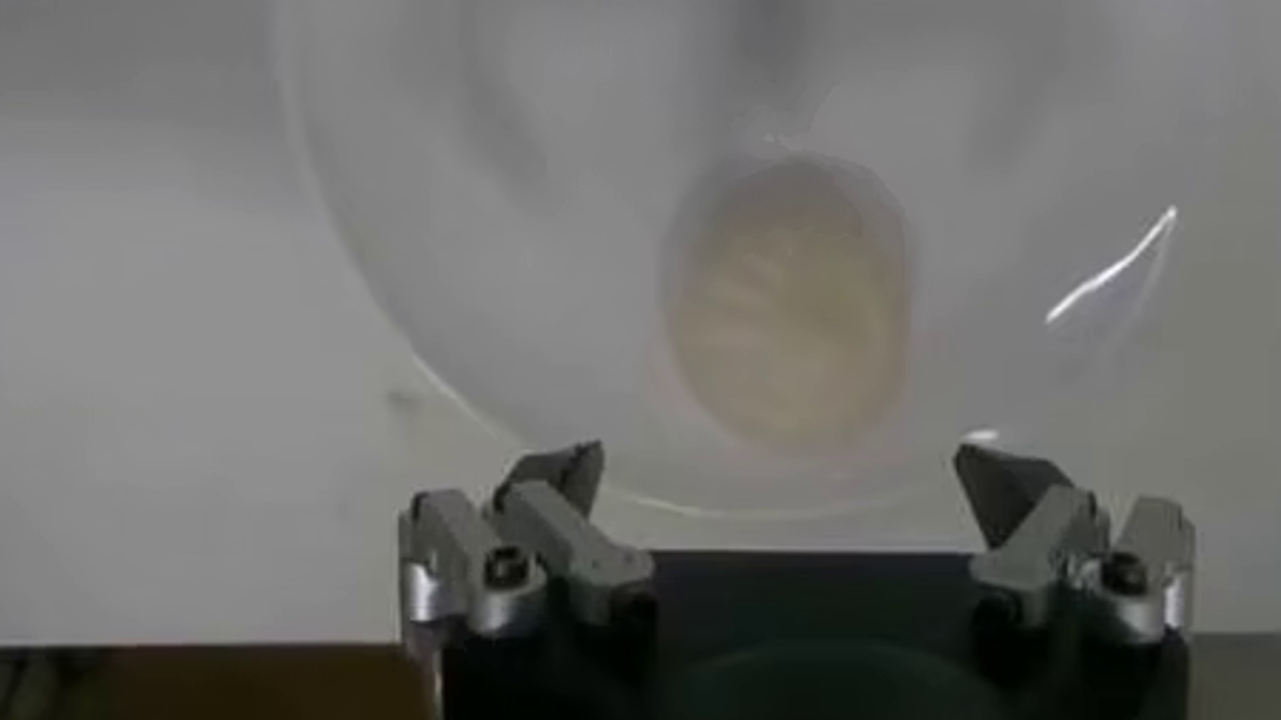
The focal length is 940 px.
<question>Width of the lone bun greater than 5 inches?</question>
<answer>Nope.</answer>
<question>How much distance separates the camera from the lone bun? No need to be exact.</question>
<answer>13 inches.</answer>
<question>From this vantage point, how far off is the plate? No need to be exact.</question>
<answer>12 inches.</answer>
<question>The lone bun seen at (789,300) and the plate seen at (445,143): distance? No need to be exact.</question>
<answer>5 inches.</answer>
